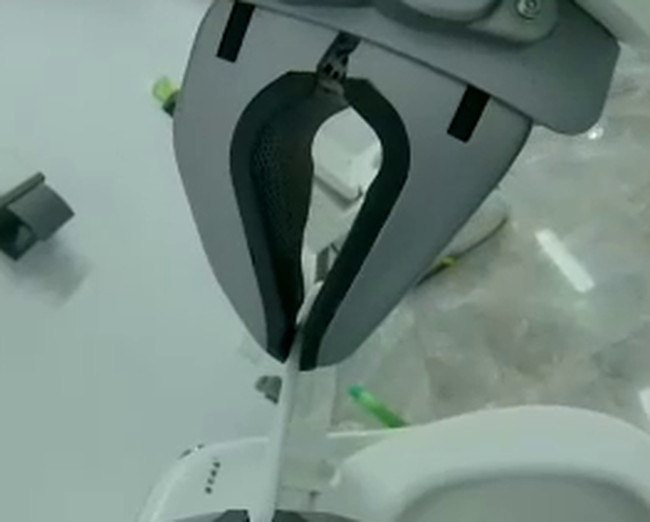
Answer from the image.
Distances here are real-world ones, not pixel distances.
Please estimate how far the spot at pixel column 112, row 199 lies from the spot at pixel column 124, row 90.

~710 millimetres

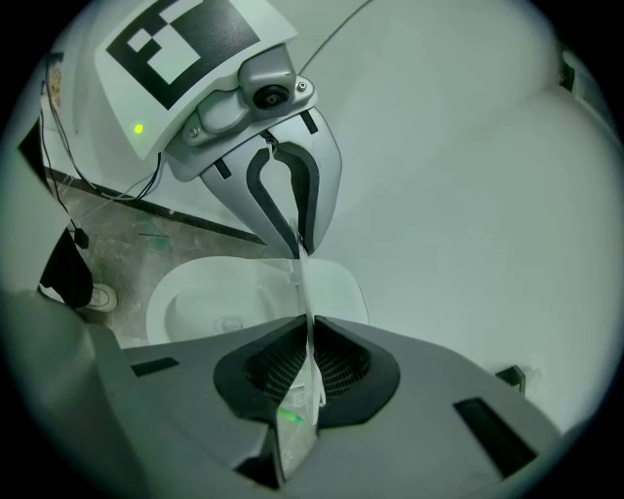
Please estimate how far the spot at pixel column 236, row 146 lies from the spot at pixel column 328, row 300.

~465 millimetres

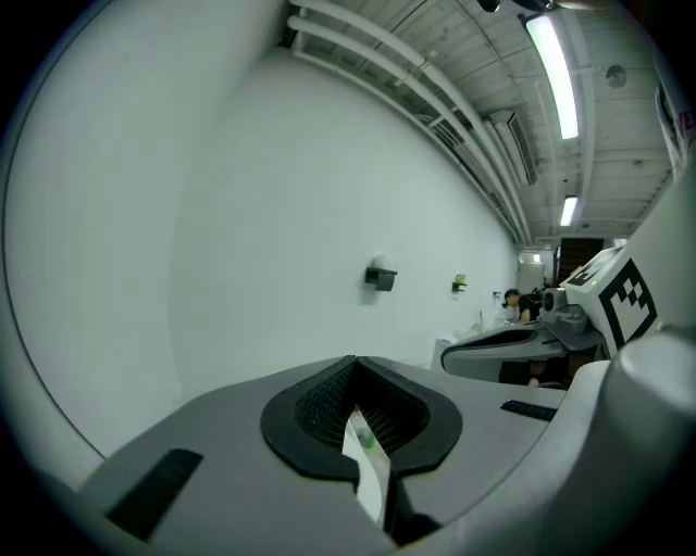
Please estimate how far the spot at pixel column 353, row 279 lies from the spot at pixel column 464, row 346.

~866 millimetres

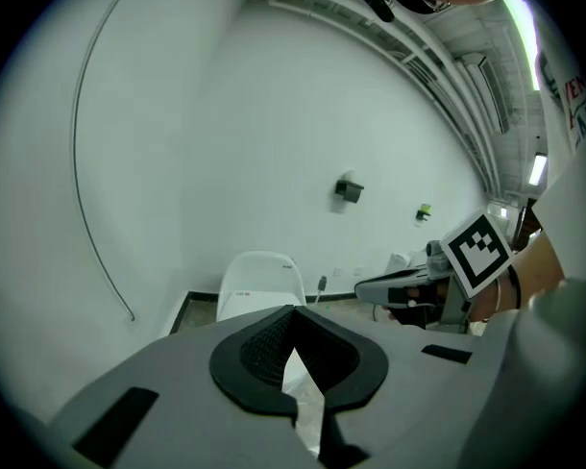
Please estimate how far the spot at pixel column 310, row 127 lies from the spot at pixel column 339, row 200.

~555 millimetres

